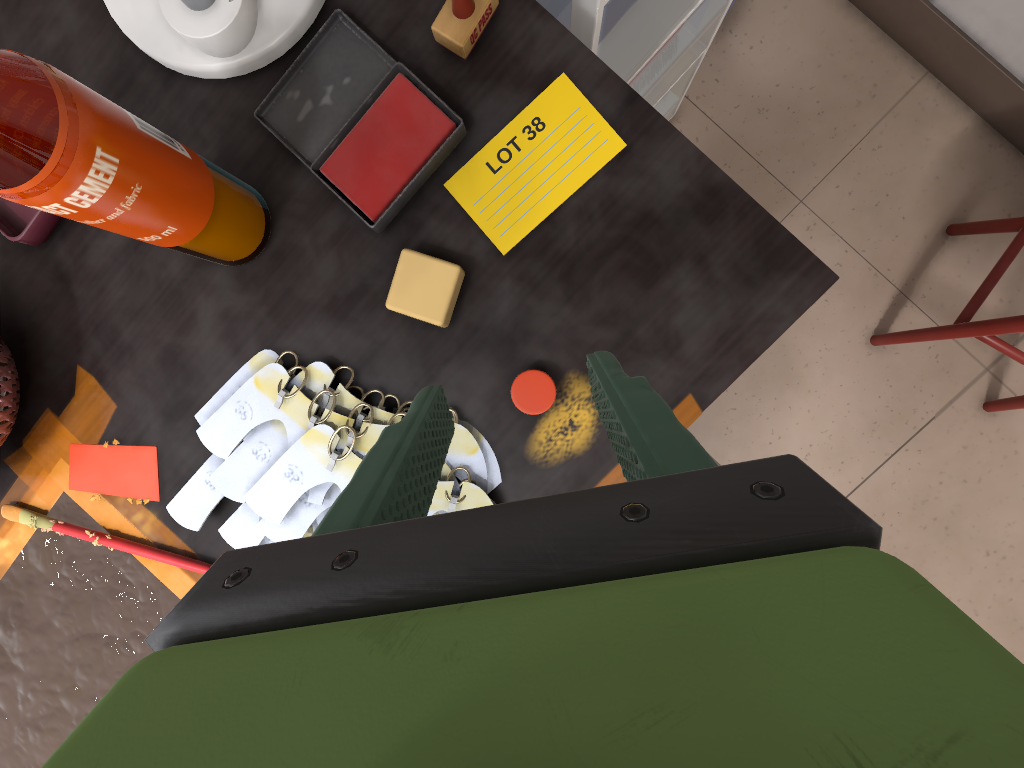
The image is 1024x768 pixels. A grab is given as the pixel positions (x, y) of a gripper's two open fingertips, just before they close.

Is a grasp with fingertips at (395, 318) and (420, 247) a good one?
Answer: Yes

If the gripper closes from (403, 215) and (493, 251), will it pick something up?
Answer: No

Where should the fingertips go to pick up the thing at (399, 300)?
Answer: [[387, 277], [470, 304]]

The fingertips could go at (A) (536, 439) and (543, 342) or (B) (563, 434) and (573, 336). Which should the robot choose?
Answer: A

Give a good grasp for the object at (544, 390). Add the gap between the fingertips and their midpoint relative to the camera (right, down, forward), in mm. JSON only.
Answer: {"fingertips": [[503, 373], [564, 408]], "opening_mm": 57, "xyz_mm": [18, 6, 329]}

